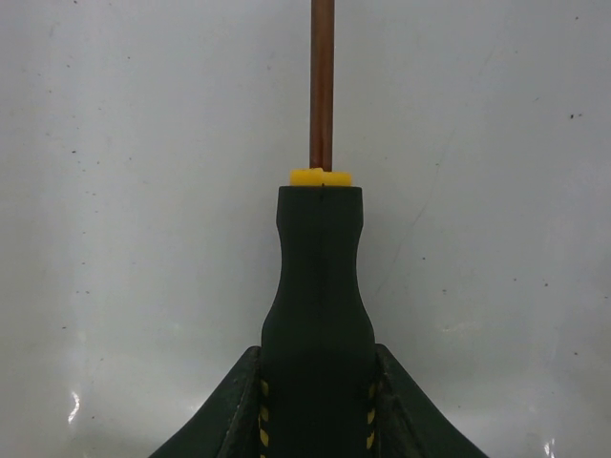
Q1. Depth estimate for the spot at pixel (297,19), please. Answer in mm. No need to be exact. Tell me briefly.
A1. Close to 91 mm.

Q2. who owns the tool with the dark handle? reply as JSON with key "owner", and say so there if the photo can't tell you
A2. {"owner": "can't tell from the photo"}

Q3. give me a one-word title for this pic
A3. Screwdriver

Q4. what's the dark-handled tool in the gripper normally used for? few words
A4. turning screws

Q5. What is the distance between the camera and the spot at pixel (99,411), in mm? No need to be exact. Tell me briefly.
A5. Maybe 108 mm.

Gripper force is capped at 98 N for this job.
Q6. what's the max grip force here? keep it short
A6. 98 N

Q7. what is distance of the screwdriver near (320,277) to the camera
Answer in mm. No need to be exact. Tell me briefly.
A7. Depth: 73 mm.

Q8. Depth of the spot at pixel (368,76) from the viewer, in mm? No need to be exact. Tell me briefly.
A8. Somewhere near 91 mm.

